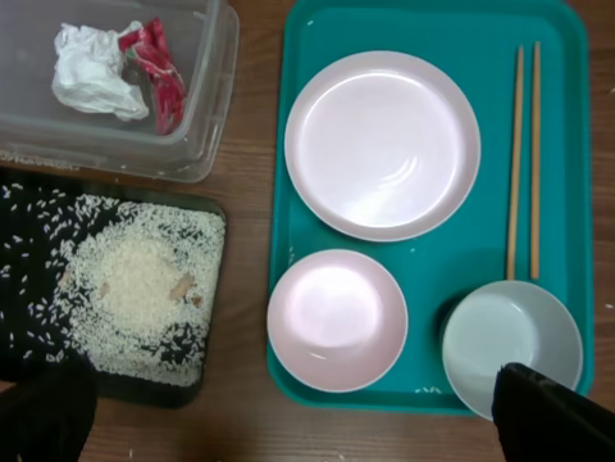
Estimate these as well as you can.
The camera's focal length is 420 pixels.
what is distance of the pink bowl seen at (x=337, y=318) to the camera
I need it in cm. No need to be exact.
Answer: ~39 centimetres
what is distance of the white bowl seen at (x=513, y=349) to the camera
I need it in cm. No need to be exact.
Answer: ~40 centimetres
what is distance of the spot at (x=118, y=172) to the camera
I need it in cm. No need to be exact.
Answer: ~41 centimetres
